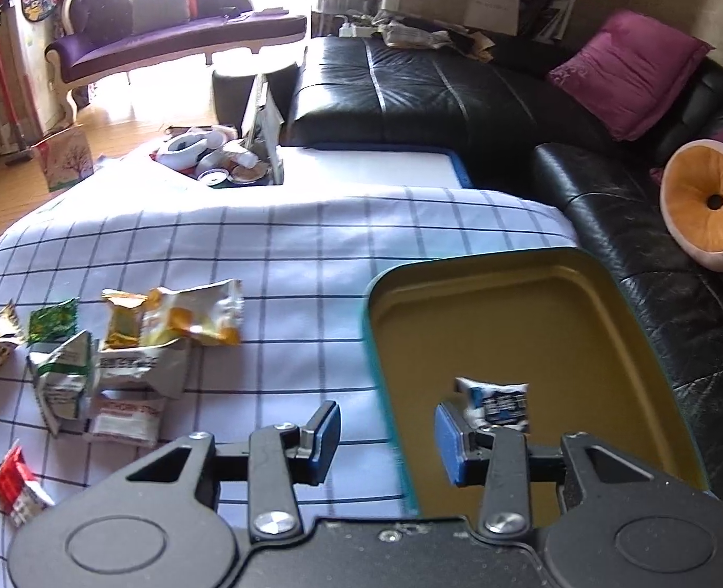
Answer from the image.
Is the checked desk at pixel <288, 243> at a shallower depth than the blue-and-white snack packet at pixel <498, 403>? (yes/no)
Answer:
No.
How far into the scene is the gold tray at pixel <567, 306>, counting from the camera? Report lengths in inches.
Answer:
Close to 11.2 inches.
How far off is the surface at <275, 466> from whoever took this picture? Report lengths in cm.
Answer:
7.9 centimetres.
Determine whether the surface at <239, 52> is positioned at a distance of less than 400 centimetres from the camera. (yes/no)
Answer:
Yes.
